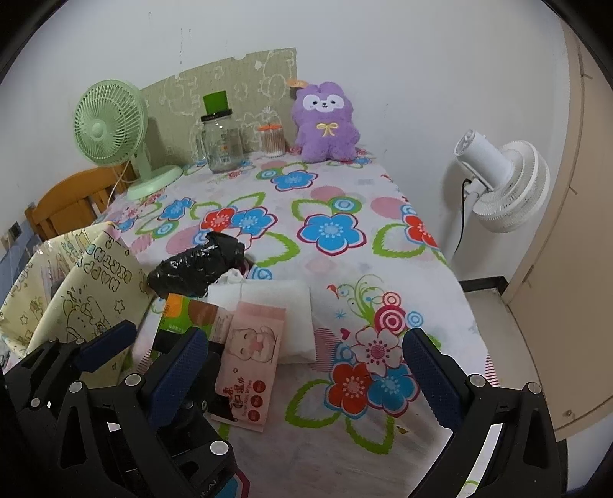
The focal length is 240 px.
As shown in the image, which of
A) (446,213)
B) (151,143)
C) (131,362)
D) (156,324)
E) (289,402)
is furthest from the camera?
(446,213)

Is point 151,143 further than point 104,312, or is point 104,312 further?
point 151,143

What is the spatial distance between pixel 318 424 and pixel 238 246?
168 millimetres

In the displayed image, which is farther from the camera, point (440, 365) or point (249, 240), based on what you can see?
point (249, 240)

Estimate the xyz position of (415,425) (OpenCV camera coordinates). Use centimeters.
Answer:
(7.6, 11.1, 11.9)

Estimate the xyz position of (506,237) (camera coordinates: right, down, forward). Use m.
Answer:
(0.932, -0.116, 0.789)

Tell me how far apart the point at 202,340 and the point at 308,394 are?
8.8 centimetres

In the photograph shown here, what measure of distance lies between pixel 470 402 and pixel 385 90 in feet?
2.194

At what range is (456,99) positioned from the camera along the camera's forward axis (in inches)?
17.80

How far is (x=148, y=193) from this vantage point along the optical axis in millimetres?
471

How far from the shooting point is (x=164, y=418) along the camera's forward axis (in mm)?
62

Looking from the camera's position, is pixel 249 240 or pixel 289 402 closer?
pixel 289 402

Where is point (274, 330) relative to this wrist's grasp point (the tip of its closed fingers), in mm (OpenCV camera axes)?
(-22, 12, 35)

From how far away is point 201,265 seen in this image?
20.5cm

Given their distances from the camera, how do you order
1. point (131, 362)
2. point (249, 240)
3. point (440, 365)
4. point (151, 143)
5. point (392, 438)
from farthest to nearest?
point (151, 143)
point (249, 240)
point (131, 362)
point (392, 438)
point (440, 365)

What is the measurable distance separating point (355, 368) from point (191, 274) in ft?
0.542

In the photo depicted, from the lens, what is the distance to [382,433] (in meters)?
0.120

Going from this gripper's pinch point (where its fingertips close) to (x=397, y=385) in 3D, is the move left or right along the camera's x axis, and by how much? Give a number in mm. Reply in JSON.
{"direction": "right", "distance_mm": 66}

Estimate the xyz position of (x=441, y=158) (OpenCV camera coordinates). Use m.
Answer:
(0.424, -0.321, 0.588)

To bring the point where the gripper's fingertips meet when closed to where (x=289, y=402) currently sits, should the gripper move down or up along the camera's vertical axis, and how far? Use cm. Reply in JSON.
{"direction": "down", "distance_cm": 6.1}

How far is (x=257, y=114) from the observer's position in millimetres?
525

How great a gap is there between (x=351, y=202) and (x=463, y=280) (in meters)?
0.996

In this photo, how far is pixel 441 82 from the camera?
1.404 feet

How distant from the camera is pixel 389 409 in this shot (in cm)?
13.2

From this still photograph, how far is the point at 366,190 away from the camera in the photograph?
360 millimetres

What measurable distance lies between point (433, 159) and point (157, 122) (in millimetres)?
835

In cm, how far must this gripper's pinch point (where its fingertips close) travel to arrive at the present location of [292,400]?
6.3
